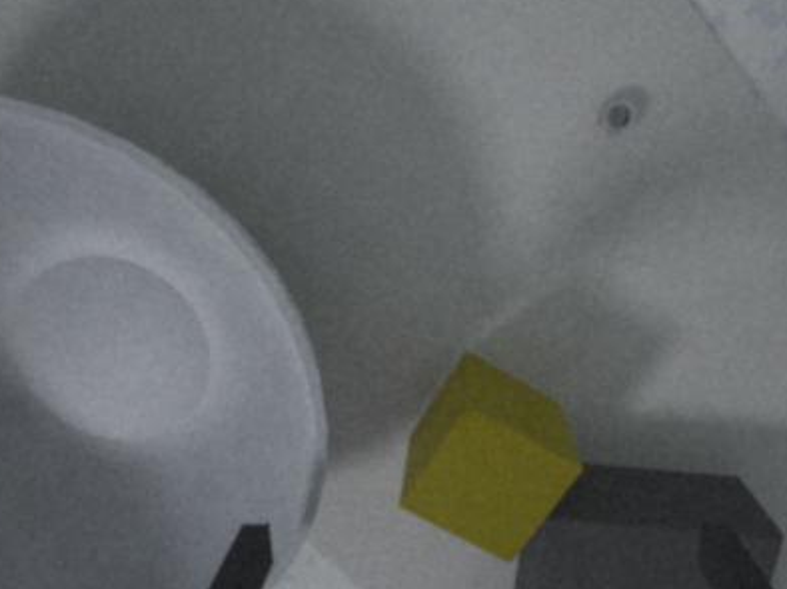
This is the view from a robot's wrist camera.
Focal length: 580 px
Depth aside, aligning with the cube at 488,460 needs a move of 0.1 inches right and 0.5 inches up.
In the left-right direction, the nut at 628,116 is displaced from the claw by 1.7 inches right.
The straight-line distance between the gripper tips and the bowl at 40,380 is 6.1 inches.
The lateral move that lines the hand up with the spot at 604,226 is 1.5 inches right.
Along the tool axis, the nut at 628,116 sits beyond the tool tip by 2.0 inches.
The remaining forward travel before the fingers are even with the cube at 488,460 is 0.7 inches.
